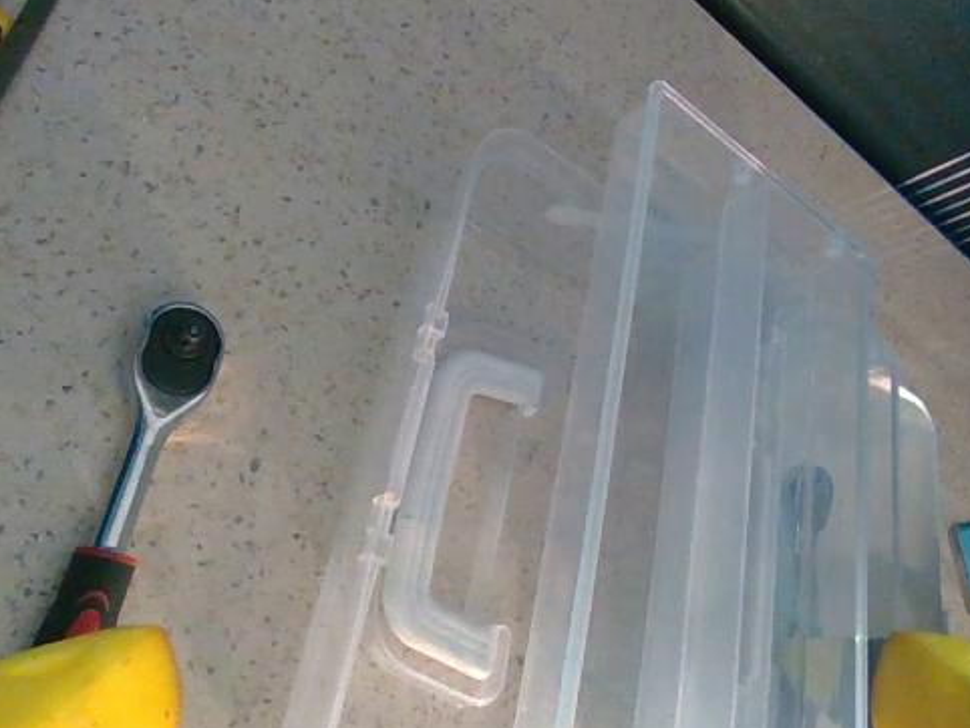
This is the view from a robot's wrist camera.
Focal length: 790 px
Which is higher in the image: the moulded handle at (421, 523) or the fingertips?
The moulded handle at (421, 523)
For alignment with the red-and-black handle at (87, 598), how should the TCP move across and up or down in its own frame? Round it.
Left 12 cm, down 8 cm
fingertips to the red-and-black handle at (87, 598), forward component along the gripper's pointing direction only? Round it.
10 cm
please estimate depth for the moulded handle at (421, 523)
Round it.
30 cm
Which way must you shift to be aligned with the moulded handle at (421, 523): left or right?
Left
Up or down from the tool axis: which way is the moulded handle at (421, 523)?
Down
